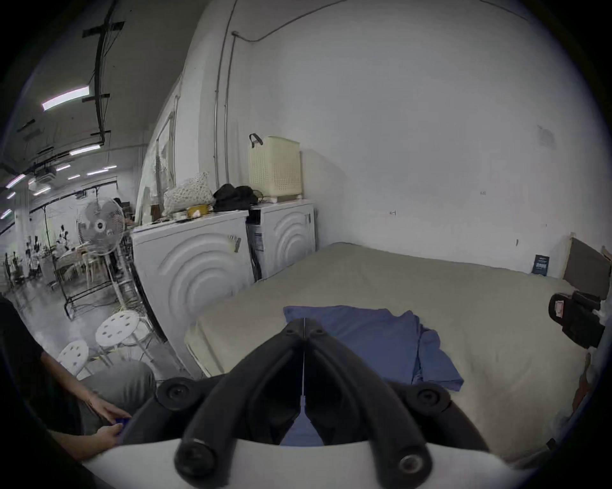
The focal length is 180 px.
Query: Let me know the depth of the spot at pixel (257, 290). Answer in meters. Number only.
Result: 0.777
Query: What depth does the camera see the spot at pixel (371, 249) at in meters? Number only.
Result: 1.247
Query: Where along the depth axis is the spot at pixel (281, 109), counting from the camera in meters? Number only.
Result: 1.417
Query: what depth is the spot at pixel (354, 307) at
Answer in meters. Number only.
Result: 0.614
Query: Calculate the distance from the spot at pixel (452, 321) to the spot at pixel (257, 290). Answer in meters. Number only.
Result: 0.789
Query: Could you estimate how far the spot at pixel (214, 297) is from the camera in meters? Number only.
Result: 0.758
